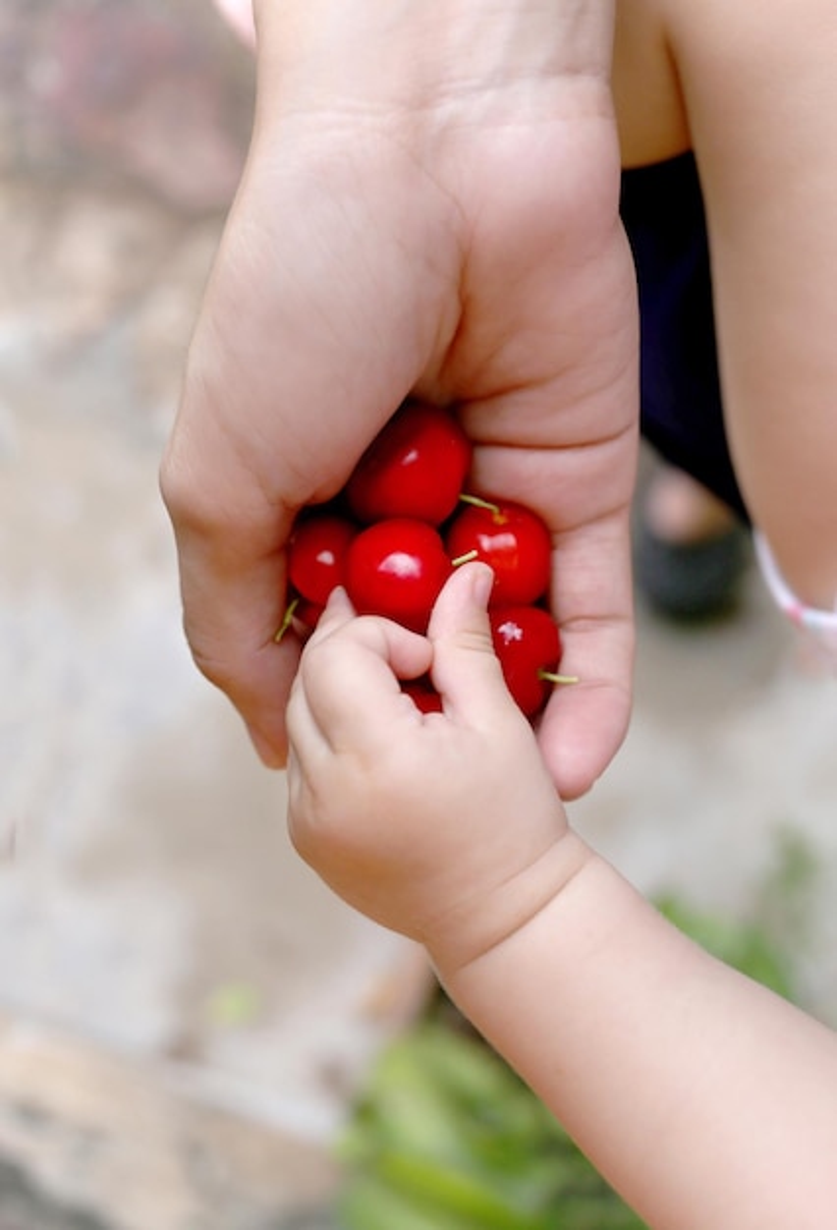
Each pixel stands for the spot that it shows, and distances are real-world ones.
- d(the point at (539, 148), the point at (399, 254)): 1 inch
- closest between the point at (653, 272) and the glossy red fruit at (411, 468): the glossy red fruit at (411, 468)
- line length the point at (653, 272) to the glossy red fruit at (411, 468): 3 inches
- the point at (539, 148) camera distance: 13 inches
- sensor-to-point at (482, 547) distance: 14 inches
